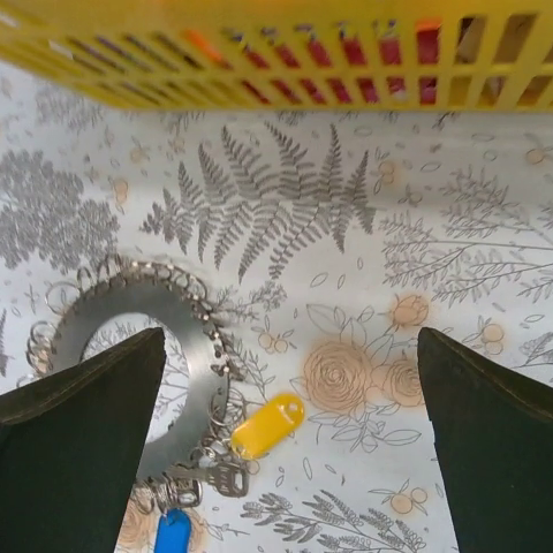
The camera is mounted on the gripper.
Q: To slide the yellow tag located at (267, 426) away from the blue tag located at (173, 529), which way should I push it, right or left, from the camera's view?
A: right
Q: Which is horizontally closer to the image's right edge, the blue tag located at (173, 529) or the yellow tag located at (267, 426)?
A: the yellow tag
